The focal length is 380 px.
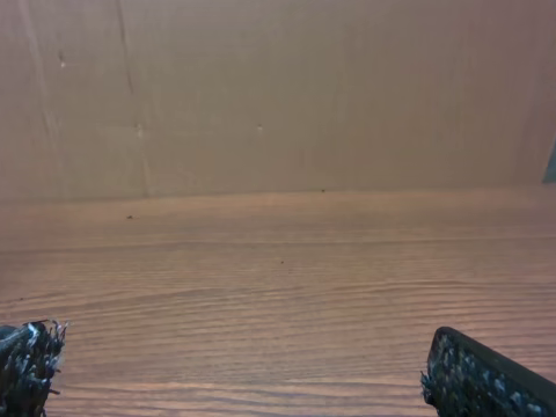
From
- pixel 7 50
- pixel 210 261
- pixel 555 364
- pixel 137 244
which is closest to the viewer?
pixel 555 364

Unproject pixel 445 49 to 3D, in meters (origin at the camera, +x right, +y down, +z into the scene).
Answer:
(0.242, -0.232, 0.564)

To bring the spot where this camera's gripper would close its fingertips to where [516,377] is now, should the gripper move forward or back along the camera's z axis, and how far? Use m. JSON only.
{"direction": "back", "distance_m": 0.024}

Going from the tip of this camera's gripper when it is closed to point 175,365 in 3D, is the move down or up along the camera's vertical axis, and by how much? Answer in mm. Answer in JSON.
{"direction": "down", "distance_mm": 98}

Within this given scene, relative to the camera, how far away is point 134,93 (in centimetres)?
56.0

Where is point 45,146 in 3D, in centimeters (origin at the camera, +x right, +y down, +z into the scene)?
(-38.0, -10.1, 58.4)

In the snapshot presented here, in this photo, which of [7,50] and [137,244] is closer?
[137,244]

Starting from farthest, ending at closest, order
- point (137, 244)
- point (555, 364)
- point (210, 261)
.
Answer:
point (137, 244) → point (210, 261) → point (555, 364)

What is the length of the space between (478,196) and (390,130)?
17.1cm

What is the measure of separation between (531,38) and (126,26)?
0.581 m

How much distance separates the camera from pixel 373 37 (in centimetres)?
55.0

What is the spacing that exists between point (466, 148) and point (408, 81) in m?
0.152

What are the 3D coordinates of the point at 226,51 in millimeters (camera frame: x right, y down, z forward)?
(-76, -230, 544)

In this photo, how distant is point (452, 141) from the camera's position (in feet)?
2.048

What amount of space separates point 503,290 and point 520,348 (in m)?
0.082

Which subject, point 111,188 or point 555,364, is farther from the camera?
point 111,188

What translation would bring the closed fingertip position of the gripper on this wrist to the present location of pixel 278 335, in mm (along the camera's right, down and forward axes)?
(8, 81, 250)

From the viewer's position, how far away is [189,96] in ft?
1.863

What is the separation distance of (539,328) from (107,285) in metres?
0.429

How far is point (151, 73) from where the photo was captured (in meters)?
0.549

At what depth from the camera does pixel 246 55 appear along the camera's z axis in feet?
1.800

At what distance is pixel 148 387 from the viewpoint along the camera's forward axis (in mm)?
291

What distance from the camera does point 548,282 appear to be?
41.5 centimetres

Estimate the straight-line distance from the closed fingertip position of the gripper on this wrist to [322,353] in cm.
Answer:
25.2

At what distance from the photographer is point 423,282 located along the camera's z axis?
16.33 inches

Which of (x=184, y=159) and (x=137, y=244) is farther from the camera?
(x=184, y=159)

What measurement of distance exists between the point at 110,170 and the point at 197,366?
41.4cm
